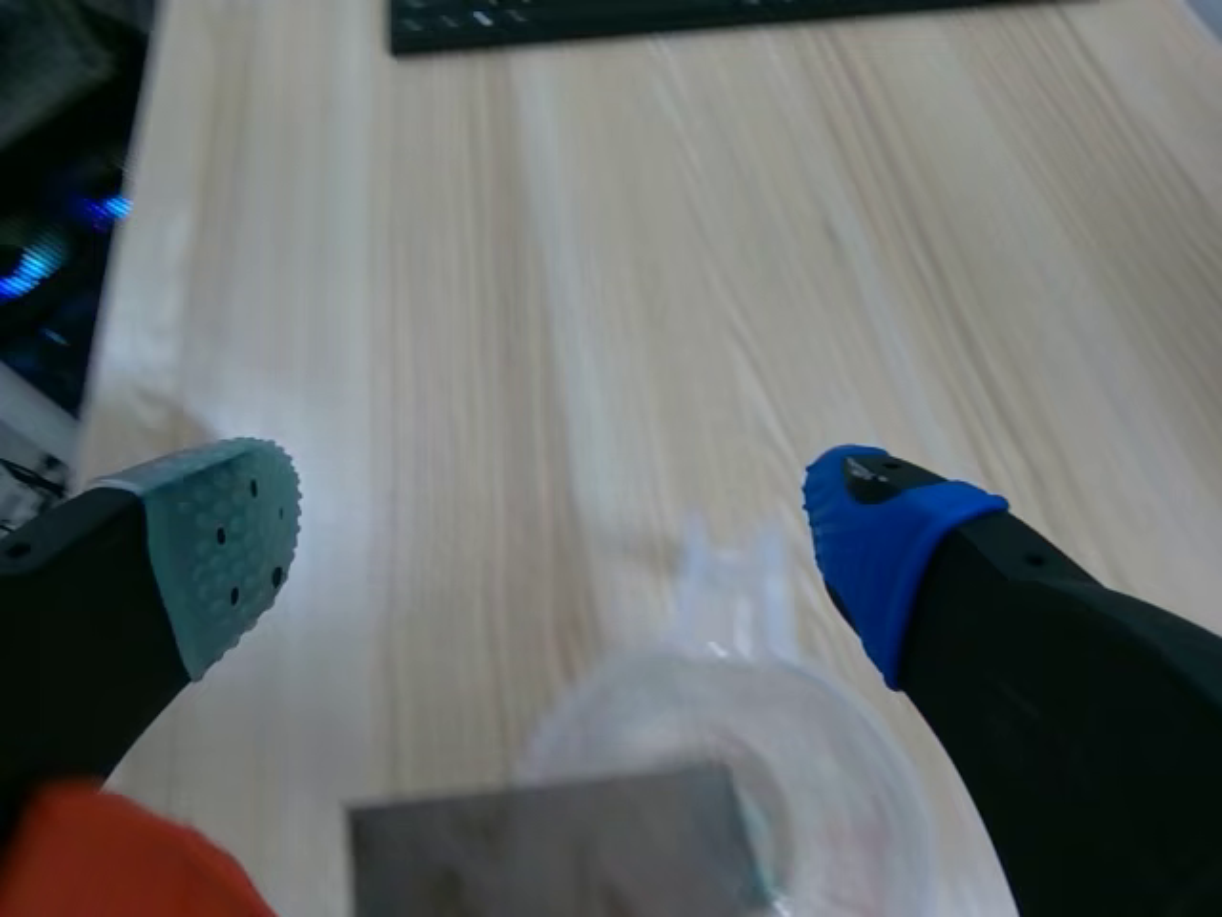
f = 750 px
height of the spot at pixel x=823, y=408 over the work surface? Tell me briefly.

Its height is 0.0 cm.

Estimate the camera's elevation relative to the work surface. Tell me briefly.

It's 27.3 cm up.

